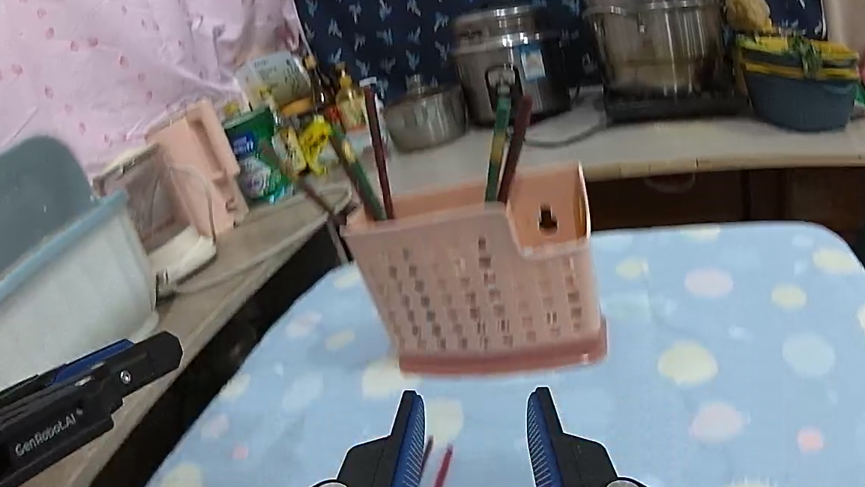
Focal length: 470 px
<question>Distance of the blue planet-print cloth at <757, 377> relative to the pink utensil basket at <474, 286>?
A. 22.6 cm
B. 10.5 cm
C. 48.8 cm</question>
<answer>A</answer>
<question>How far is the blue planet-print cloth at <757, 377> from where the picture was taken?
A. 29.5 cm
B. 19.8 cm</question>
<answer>A</answer>
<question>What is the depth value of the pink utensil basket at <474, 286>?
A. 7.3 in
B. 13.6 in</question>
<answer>B</answer>
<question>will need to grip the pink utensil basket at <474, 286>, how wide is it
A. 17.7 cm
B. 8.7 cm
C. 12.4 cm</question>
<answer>A</answer>
